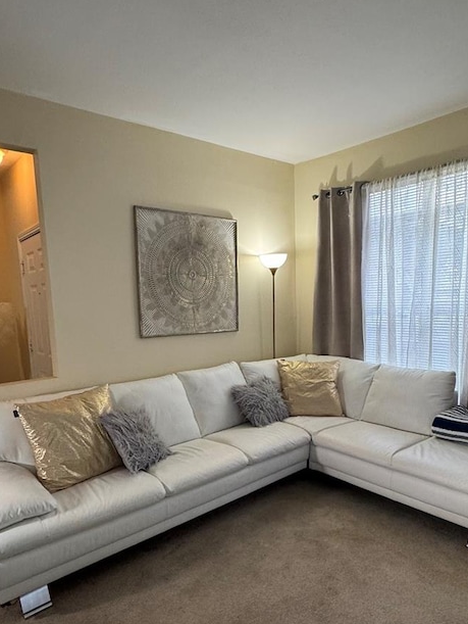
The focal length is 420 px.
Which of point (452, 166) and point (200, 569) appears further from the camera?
point (452, 166)

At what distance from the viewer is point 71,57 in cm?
239

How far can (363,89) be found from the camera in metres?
2.84

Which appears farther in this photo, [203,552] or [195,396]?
[195,396]

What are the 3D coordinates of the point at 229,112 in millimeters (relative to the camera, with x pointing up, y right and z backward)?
(1376, -26, -3128)

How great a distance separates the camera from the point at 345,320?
384 centimetres

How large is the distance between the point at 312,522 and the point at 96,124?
304 cm

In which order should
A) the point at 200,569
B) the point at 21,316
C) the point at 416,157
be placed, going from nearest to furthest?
the point at 200,569, the point at 416,157, the point at 21,316

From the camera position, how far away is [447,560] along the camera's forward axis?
2.11m

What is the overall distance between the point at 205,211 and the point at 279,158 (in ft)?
3.41

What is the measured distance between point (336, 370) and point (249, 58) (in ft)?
7.48

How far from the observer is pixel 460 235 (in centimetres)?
312

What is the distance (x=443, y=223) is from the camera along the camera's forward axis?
3.23 metres

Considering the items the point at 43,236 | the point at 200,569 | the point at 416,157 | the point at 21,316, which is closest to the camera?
the point at 200,569

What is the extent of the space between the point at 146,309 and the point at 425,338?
2.23m

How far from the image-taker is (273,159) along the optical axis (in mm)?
4203

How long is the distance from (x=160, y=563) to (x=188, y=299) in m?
2.00

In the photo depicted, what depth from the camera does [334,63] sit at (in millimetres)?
2515

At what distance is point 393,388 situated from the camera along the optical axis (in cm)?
313

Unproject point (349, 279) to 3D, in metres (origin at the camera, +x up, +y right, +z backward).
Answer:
(0.28, 1.03, -3.81)

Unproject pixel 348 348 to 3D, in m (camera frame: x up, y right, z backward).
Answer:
(-0.35, 1.05, -3.82)

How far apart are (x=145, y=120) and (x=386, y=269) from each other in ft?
7.24

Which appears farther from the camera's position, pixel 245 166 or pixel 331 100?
pixel 245 166
